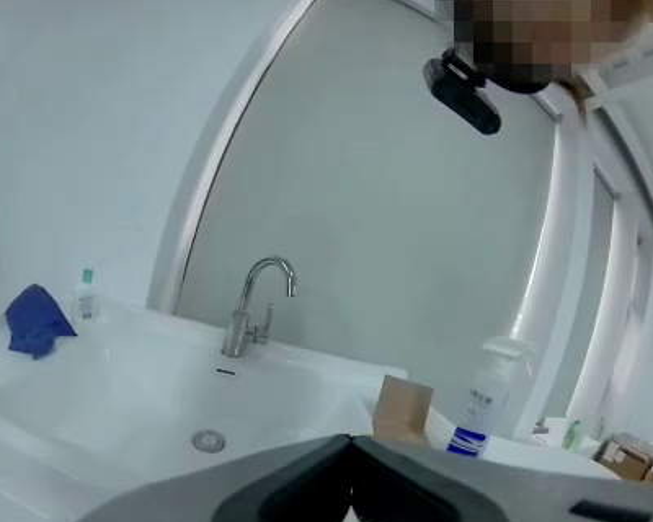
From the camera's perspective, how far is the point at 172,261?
0.723 metres

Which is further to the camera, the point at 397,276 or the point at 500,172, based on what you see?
the point at 500,172

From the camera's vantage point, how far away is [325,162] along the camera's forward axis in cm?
89.9

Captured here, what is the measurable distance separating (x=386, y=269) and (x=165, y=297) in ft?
2.511

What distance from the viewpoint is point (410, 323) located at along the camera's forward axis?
940 mm

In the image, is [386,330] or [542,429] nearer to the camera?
[386,330]

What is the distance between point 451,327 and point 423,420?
2.175 feet

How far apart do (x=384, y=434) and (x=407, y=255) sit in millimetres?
704

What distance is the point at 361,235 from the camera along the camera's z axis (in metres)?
0.911

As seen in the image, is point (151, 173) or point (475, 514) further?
point (151, 173)

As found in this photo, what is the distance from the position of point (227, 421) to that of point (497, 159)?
1531 millimetres

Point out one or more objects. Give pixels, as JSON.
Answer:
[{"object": "small bottle", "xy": [85, 294]}]

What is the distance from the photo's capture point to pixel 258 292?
82.3cm

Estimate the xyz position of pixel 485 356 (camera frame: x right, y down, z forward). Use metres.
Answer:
(0.259, 0.145, 0.331)

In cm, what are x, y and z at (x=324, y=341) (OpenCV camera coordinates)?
(-1.2, 29.0, 85.8)

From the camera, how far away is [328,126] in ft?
2.985

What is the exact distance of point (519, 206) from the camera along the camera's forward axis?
3.669 ft

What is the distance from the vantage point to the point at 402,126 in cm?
97.5
